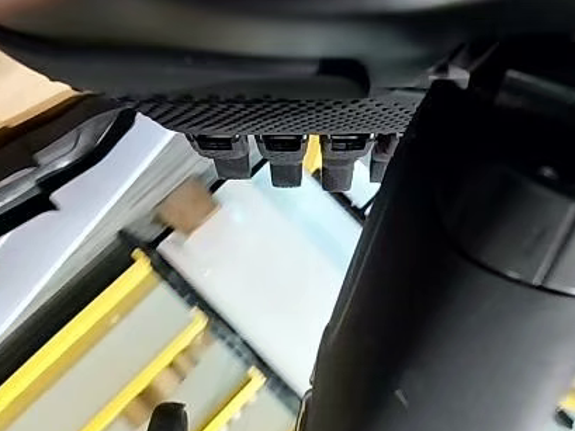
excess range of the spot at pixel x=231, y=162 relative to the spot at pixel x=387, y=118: 7.0cm
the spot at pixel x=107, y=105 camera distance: 55.0cm
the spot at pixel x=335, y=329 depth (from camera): 7.4cm
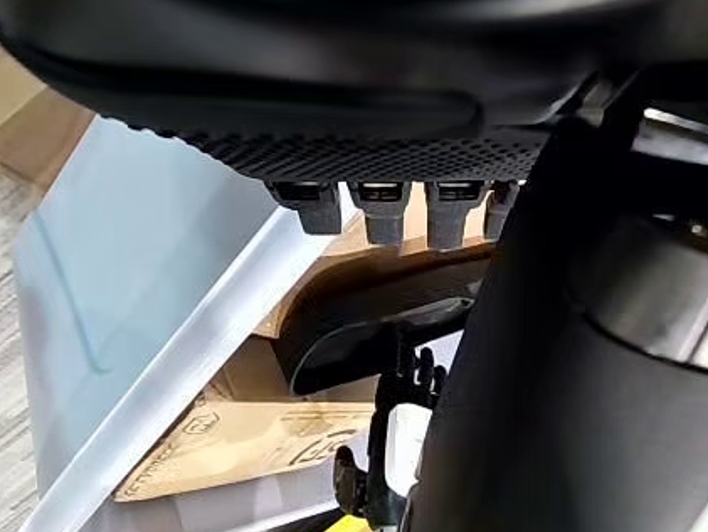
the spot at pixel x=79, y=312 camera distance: 40.3cm
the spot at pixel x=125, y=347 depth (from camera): 34.1cm
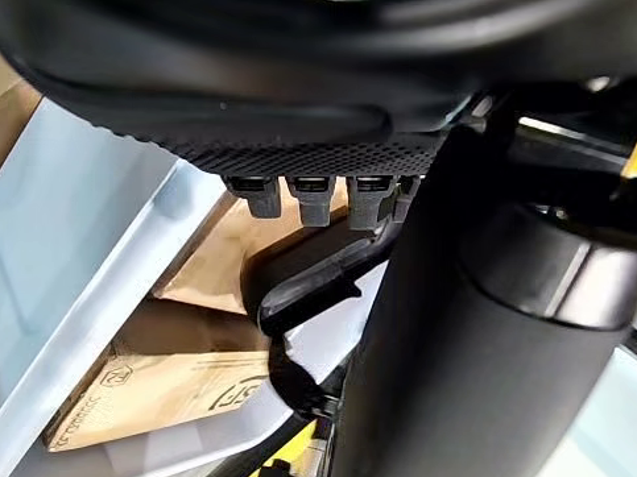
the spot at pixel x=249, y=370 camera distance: 48.9cm
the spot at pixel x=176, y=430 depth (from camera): 48.7cm
